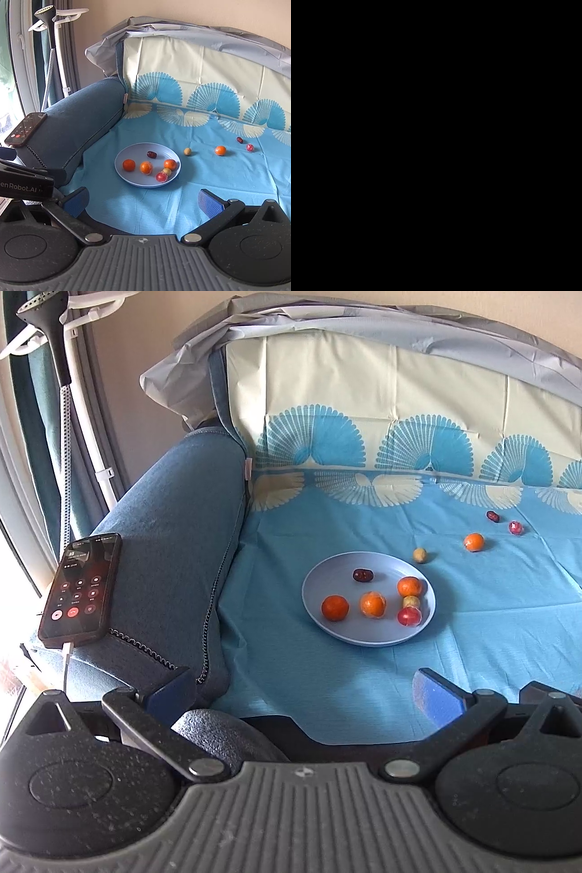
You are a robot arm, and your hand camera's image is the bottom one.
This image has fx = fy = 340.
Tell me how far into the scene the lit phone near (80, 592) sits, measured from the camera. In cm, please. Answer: 28.9 cm.
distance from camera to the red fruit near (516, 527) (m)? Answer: 0.586 m.
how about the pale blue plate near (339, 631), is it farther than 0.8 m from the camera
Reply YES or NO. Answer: NO.
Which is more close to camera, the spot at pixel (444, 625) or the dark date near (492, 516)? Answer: The spot at pixel (444, 625).
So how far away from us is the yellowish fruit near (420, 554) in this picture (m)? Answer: 0.557 m.
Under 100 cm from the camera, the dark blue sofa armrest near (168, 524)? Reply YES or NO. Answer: YES.
